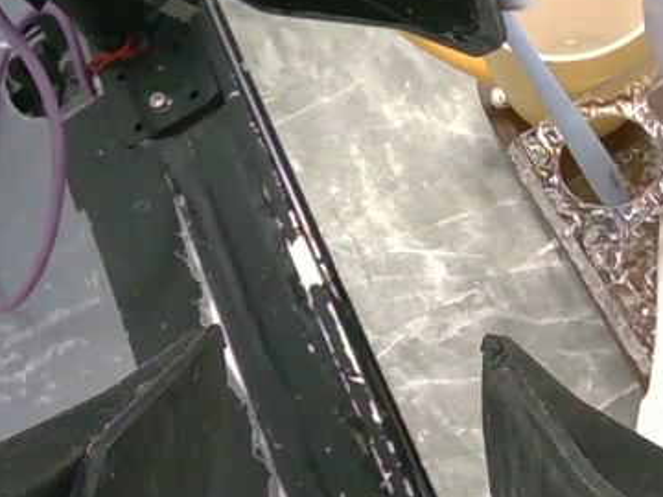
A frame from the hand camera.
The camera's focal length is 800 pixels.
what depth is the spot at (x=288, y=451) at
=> 416 mm
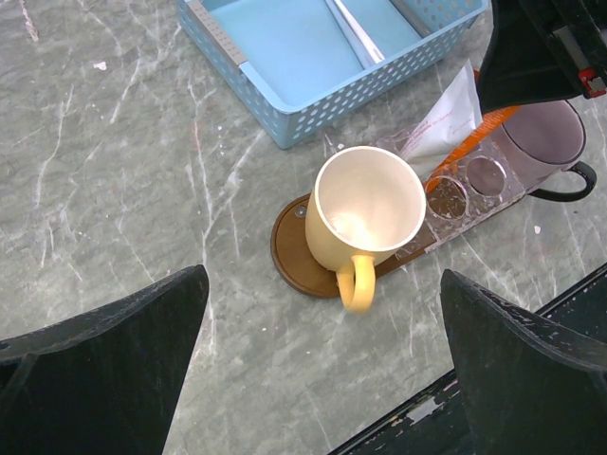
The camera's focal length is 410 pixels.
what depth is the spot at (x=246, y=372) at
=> 355 mm
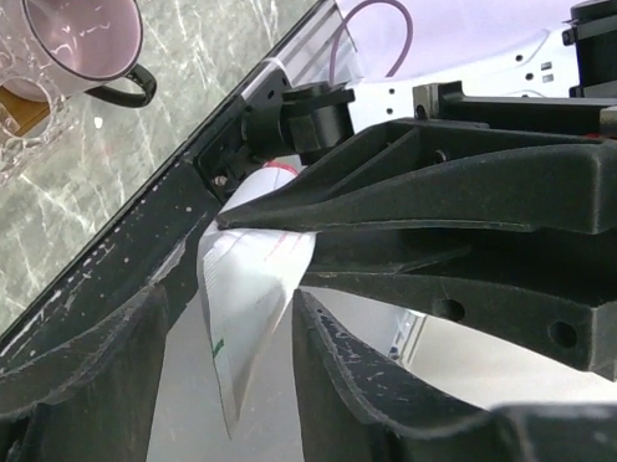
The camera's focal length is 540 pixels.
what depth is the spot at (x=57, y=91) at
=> 328 mm
